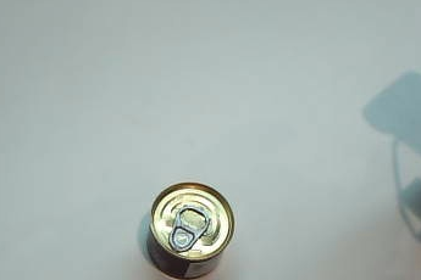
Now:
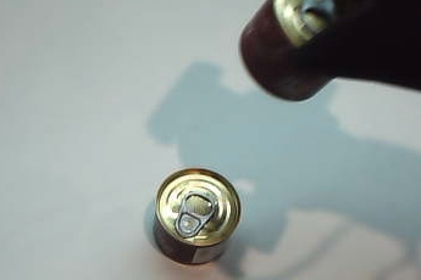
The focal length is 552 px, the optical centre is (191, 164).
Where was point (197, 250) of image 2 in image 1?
[190, 264]
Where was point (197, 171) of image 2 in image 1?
[191, 185]
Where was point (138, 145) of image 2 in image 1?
[134, 157]
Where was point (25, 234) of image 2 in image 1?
[19, 245]
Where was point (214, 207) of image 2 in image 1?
[207, 222]
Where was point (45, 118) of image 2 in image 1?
[42, 129]
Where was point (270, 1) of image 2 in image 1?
moved
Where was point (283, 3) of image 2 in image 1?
moved
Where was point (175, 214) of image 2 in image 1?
[169, 228]
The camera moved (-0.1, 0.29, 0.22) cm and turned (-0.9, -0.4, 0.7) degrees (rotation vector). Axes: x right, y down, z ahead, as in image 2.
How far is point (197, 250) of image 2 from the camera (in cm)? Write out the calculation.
Match in image 1: (190, 264)
Lens distortion: small
With the camera's turn undone = (190, 264) rotated by (0.9, 0.4, -0.7) degrees = (195, 255)
Disparity in y = 255 - 250 = 5 px, too small to triangulate
Estimated depth ≈ 33.7 cm
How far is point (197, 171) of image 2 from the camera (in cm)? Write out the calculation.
Match in image 1: (191, 185)
Lens distortion: small
With the camera's turn undone = (191, 185) rotated by (0.9, 0.4, -0.7) degrees = (195, 176)
Disparity in y = 176 - 171 = 5 px, too small to triangulate
Estimated depth ≈ 33.3 cm
